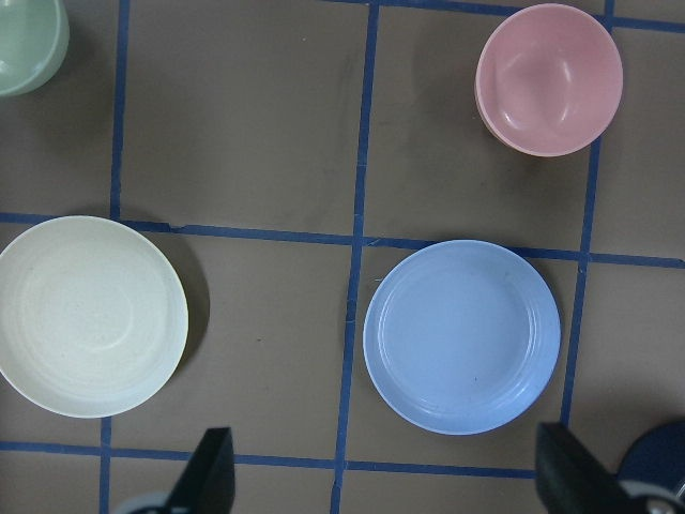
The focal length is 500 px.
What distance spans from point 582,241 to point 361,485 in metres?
0.35

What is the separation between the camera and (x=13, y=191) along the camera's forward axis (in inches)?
19.59

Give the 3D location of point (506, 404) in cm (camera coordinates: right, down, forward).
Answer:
(17.0, 15.4, 52.3)

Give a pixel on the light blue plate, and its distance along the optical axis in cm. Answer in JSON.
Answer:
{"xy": [460, 336], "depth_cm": 52.3}

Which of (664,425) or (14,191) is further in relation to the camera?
(664,425)

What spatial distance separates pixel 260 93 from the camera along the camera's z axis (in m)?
0.50

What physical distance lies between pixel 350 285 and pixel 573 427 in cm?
28.8

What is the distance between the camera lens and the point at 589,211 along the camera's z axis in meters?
0.52

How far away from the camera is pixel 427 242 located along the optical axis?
516mm

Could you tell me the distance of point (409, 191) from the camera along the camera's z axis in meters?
0.51

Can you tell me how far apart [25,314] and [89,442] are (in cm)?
15.0

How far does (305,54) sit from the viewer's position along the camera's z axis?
495mm

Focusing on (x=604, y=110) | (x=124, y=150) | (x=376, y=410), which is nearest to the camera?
(x=604, y=110)

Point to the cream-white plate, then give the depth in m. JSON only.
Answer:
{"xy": [88, 316], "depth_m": 0.503}

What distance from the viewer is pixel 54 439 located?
521 mm

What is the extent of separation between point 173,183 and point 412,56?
271 mm

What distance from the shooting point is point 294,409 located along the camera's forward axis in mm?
527

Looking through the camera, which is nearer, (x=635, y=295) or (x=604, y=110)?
(x=604, y=110)

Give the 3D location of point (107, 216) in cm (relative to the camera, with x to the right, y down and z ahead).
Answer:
(-23.9, -4.1, 50.2)
